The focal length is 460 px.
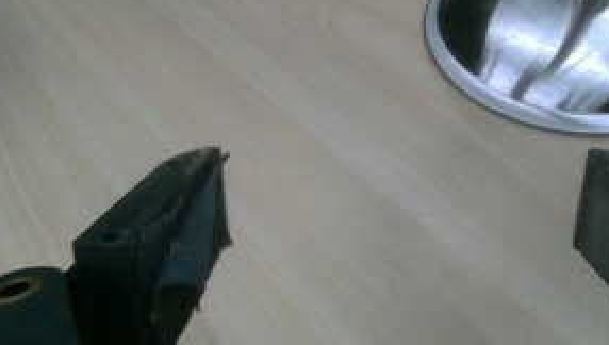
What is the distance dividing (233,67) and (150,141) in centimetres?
5.6

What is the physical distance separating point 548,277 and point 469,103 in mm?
81

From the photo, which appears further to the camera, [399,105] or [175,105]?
[175,105]

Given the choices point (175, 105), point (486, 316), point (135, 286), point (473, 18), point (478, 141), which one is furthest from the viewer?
point (175, 105)

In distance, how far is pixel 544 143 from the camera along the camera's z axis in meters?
0.18

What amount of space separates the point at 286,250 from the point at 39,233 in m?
0.11

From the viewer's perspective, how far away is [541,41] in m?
0.20

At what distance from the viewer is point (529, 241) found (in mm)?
161

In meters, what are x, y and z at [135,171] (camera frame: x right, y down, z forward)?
(-0.077, -0.001, 0.222)

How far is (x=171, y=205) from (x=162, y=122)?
0.549ft

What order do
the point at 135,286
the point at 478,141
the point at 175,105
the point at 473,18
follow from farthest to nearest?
the point at 175,105, the point at 473,18, the point at 478,141, the point at 135,286

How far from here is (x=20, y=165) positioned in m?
0.24

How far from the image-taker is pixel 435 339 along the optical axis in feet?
0.50

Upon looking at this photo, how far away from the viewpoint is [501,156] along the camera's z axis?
0.592 ft

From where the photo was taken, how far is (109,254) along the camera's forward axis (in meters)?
0.07

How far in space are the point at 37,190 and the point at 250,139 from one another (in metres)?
0.10

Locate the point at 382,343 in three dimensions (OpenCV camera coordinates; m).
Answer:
(0.026, 0.057, 0.156)

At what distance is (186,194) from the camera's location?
82 millimetres

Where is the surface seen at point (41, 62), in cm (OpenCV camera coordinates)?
(-15.4, -6.5, 28.6)

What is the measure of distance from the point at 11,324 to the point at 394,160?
15.2 centimetres

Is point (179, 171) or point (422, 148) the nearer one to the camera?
point (179, 171)

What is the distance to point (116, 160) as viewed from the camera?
229 millimetres

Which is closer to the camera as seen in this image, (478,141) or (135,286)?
(135,286)
